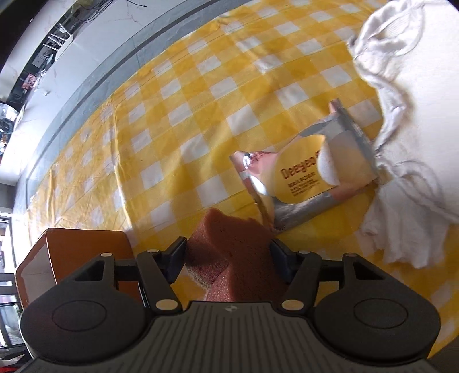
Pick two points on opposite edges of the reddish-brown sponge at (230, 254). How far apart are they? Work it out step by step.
Physical span ≈ 5.3 cm
Endpoints: (186, 254), (271, 255)
Span in the image = √((271 - 186)² + (255 - 254)²) = 85 px
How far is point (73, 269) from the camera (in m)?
0.149
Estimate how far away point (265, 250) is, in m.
0.132
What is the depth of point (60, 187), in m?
0.322
